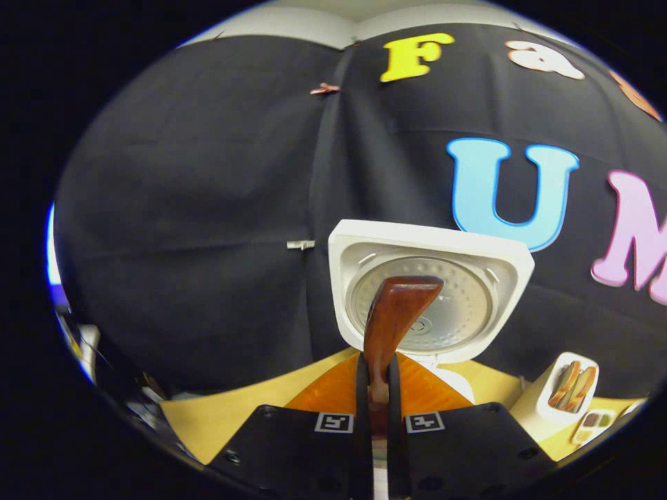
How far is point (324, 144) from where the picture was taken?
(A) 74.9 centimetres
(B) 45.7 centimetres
(A) 74.9 centimetres
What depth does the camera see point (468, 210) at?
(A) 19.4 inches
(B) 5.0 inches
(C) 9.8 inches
(A) 19.4 inches
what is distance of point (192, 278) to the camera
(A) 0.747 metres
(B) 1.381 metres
(A) 0.747 metres
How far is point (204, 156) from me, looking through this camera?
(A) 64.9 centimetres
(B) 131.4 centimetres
(A) 64.9 centimetres
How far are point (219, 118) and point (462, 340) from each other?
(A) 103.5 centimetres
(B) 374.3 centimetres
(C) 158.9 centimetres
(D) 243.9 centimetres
(A) 103.5 centimetres
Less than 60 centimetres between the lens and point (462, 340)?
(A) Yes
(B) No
(A) Yes
